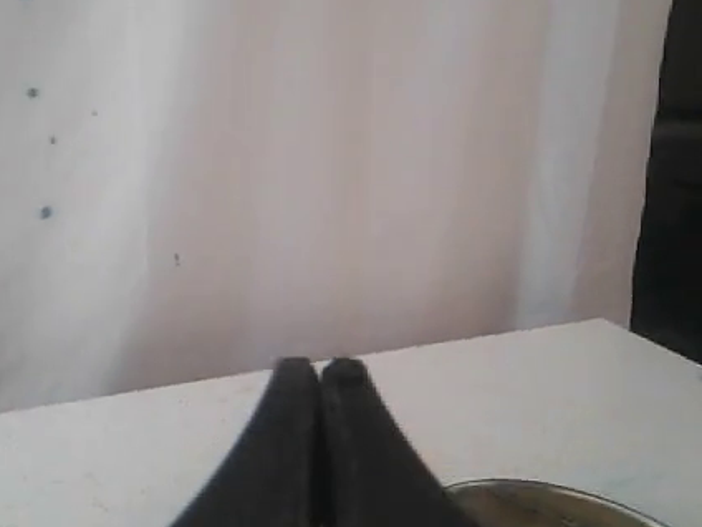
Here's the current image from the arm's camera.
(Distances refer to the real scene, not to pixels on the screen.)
The distance separating the point at (588, 166) and the point at (358, 488) is roughly ninety-two centimetres.
The distance between the lens and the point at (358, 488) is eight centimetres.
The depth at the point at (588, 166) is ninety-six centimetres.
Judging by eye, the point at (474, 377) is eighty-three centimetres from the camera.
Looking through the camera, the point at (88, 217) is about seventy-one centimetres away.
The picture puts the point at (126, 96) at a depth of sixty-nine centimetres.
The depth at the point at (467, 241) is ninety-one centimetres.
